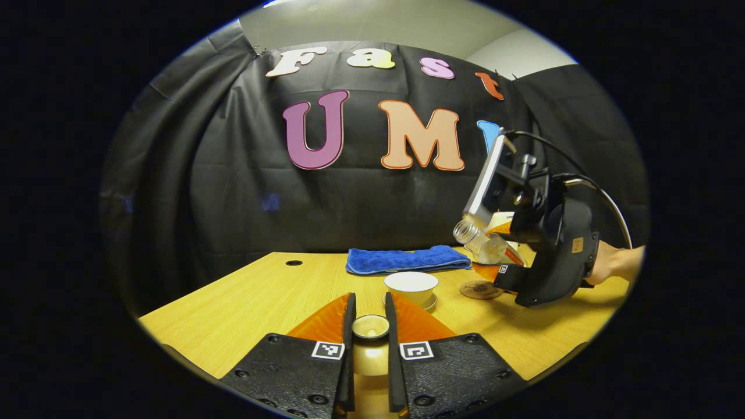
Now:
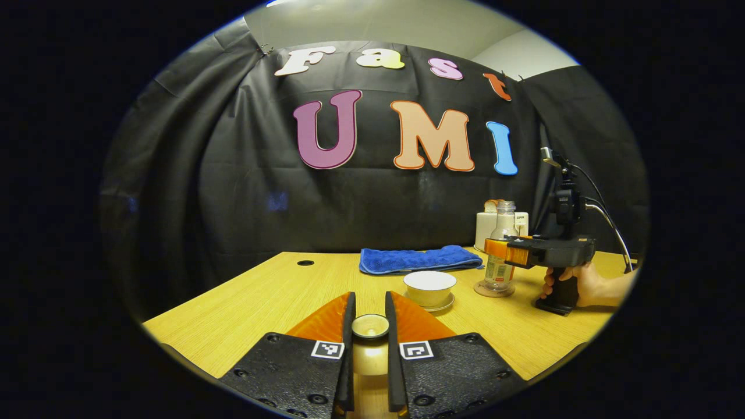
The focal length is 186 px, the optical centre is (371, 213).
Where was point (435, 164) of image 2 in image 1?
[424, 163]
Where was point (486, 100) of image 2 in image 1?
[477, 100]
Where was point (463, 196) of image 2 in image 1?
[452, 196]
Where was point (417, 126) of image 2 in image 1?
[405, 126]
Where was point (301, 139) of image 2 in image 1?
[290, 140]
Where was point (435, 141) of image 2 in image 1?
[423, 140]
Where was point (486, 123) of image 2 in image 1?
[477, 122]
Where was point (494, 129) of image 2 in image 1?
[485, 128]
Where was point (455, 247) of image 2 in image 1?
[444, 247]
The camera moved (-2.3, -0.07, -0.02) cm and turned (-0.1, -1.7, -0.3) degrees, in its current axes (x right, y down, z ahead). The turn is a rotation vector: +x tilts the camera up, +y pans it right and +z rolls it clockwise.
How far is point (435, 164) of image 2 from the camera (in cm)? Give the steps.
Match in image 1: (424, 163)
Lens distortion: too large to triangulate
Depth by eye ≈ 62.1 cm
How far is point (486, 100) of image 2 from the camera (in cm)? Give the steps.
Match in image 1: (477, 100)
Lens distortion: too large to triangulate
Depth by eye ≈ 63.4 cm
